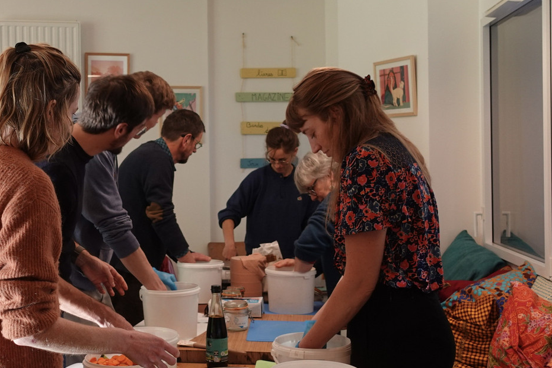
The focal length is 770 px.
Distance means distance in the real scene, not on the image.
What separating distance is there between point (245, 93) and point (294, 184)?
1720 mm

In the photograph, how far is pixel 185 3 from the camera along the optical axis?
18.6 ft

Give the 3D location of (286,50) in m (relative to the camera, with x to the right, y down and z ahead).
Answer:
(0.07, -1.01, 5.91)

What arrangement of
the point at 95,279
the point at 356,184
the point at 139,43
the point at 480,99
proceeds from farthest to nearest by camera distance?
the point at 139,43, the point at 480,99, the point at 95,279, the point at 356,184

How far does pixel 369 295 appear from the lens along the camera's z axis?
185 centimetres

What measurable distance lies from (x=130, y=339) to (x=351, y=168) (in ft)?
2.31

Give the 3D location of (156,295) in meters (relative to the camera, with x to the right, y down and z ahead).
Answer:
(-0.37, 0.35, 2.35)

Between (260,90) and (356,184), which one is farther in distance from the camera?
(260,90)

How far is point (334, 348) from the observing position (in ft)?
5.99

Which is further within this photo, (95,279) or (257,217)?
(257,217)

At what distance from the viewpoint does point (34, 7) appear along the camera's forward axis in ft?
17.7

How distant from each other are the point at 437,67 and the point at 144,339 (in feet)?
10.3

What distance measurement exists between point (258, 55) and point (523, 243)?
2.72 metres

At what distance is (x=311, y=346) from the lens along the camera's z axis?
182 centimetres

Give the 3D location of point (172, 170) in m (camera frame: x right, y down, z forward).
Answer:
(-0.45, -0.06, 3.27)

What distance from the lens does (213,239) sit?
5774 mm

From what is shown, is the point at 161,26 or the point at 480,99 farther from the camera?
the point at 161,26

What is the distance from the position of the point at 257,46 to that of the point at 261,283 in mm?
3094

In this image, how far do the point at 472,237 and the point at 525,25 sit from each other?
118 cm

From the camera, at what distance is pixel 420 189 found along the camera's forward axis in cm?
188

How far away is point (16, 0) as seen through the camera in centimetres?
536

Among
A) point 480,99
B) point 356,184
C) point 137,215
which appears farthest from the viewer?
point 480,99

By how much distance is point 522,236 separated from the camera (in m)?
3.86
